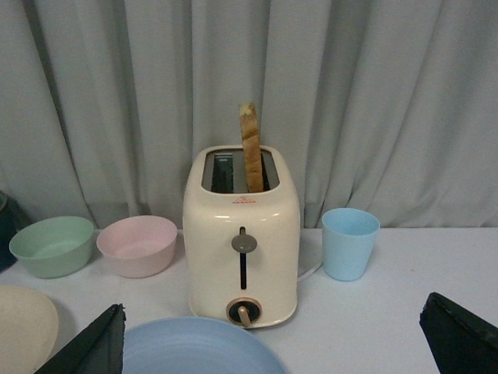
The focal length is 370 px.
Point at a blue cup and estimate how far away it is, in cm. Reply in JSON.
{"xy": [341, 256], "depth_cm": 48.2}
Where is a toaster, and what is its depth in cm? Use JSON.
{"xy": [242, 234], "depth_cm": 35.0}
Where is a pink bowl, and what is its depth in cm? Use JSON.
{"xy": [135, 245], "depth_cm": 58.2}
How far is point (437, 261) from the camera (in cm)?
54.4
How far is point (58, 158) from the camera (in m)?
0.541
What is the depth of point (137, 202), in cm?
58.8
